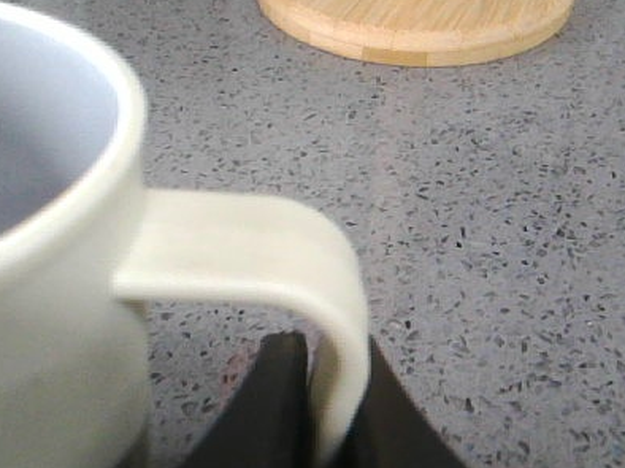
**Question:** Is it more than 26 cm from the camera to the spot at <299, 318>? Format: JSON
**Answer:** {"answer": false}

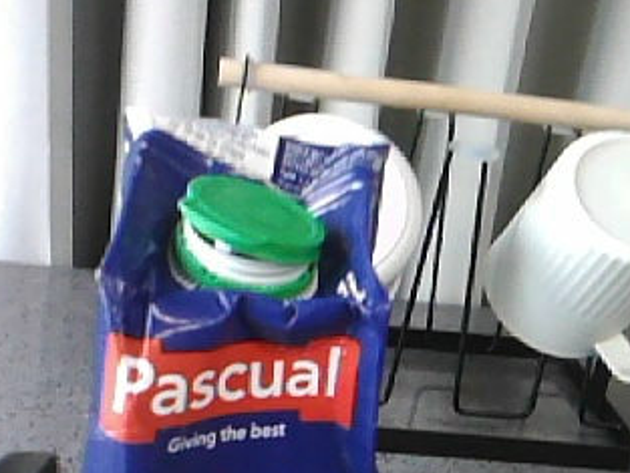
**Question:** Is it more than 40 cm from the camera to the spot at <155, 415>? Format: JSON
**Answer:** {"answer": false}

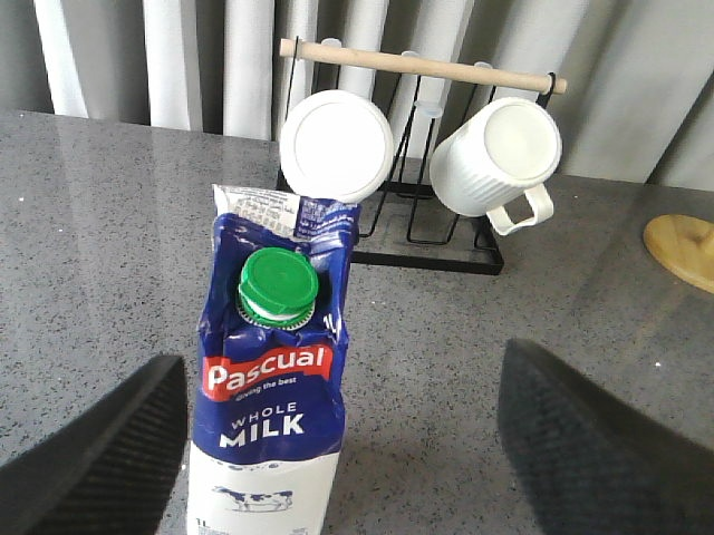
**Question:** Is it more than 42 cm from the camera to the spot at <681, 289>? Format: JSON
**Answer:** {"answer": true}

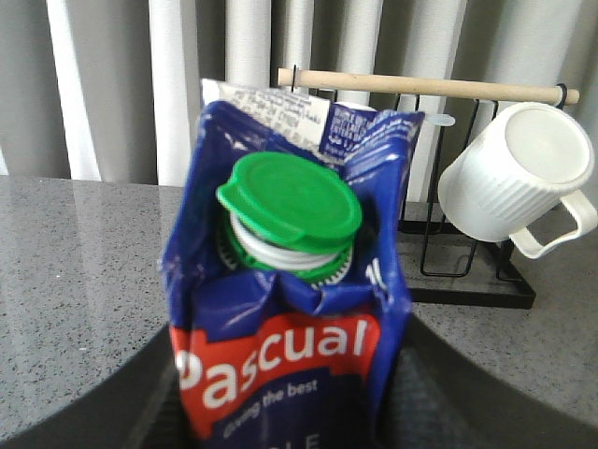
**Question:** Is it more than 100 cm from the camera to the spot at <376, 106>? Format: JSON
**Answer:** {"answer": false}

